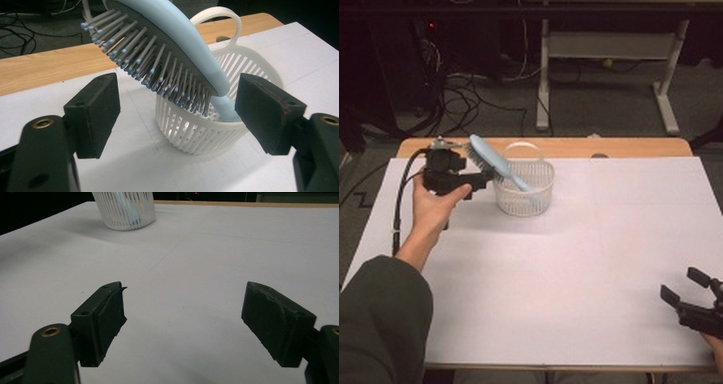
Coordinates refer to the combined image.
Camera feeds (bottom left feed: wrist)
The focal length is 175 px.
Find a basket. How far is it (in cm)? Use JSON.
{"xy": [125, 210], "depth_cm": 33.6}
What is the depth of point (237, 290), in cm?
19.8
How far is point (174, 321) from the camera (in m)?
0.177
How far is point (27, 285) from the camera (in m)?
0.262
